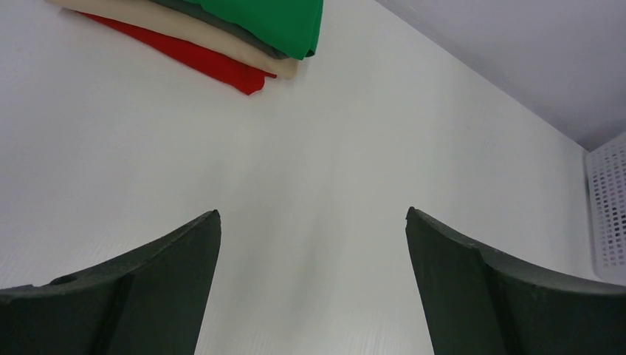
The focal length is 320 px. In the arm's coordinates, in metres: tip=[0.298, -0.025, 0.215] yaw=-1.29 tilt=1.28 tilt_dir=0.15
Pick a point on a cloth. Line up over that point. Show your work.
Cloth: at (201, 37)
Spot straight below the gripper: (230, 264)
Error right in the picture ≈ -0.062 m
Error up in the picture ≈ 0.221 m
Picture right, in the arm's axes = (cos(yaw), sin(yaw)) = (cos(-1.29), sin(-1.29)) = (0.277, -0.961)
Picture up, in the arm's axes = (-sin(yaw), cos(yaw)) = (0.961, 0.277)
Move = error right * picture right + error up * picture up = -0.062 * (0.277, -0.961) + 0.221 * (0.961, 0.277) = (0.195, 0.121) m
Goal = tip + move = (0.298, -0.025) + (0.195, 0.121) = (0.493, 0.096) m
Distance to move = sqrt(0.195^2 + 0.121^2) = 0.229 m
Lined up before moving (within 0.02 m)? 0.229 >= 0.02, so no
